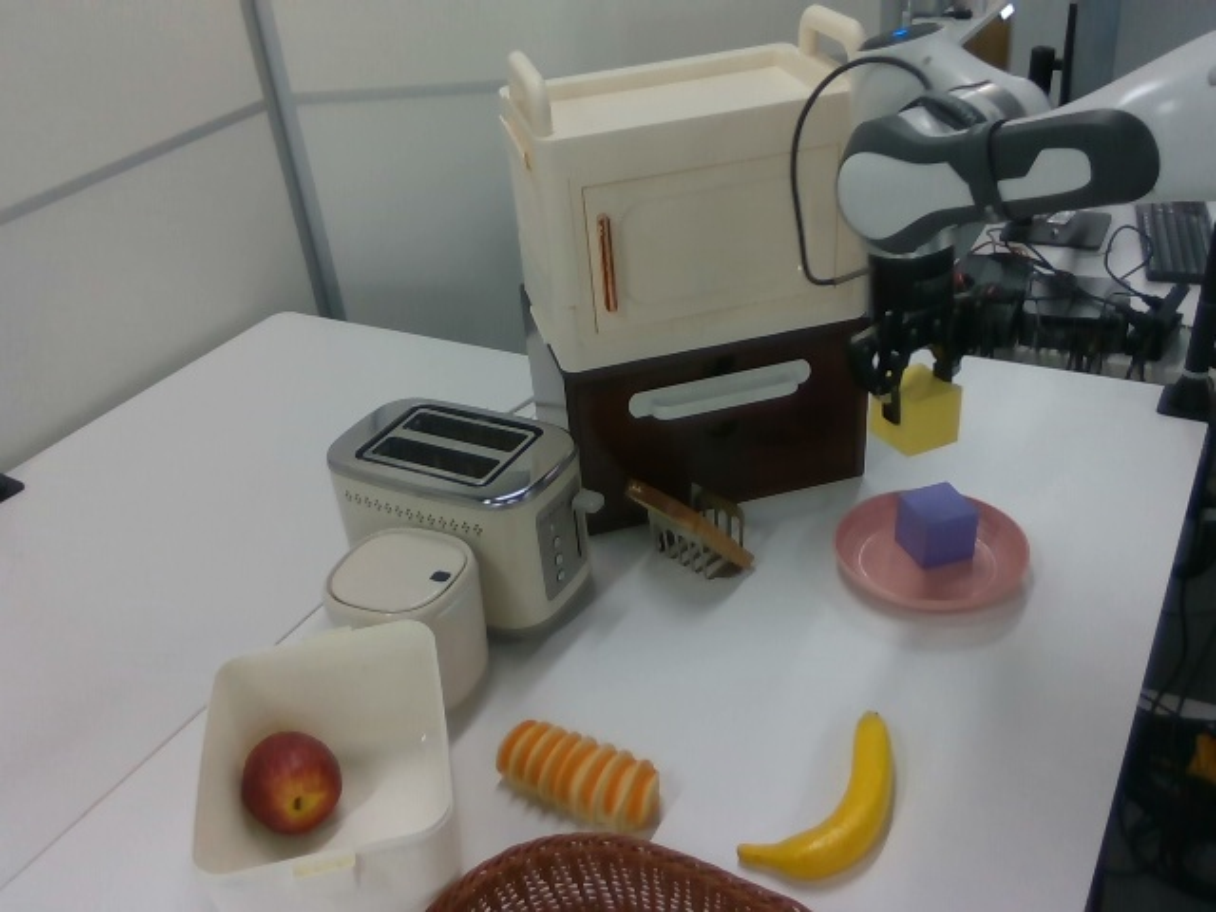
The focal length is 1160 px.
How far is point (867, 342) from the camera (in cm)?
104.8
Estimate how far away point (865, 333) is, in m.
1.057
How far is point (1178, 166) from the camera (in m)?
0.696
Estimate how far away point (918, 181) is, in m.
0.821
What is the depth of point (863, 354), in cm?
105.2
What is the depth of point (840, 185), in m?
0.879
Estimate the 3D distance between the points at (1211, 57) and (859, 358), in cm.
42.6
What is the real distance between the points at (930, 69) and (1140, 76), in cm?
22.2
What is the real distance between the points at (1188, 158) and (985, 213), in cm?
13.6
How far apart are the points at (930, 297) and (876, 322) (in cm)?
5.8
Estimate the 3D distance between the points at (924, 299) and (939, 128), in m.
0.212
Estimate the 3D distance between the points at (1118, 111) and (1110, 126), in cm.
1.0
